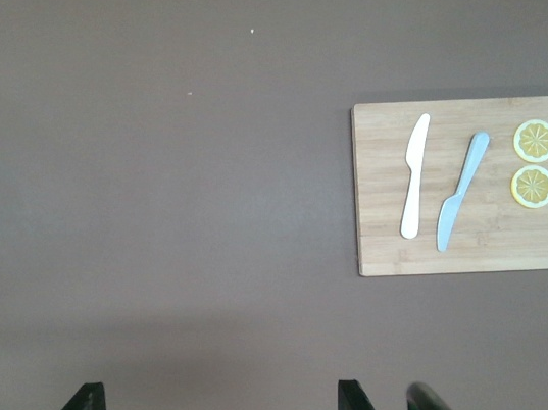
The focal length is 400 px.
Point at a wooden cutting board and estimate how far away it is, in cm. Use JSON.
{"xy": [497, 236], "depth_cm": 53.5}
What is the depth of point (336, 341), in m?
0.544
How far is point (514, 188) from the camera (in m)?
0.537
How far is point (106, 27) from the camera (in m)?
0.565
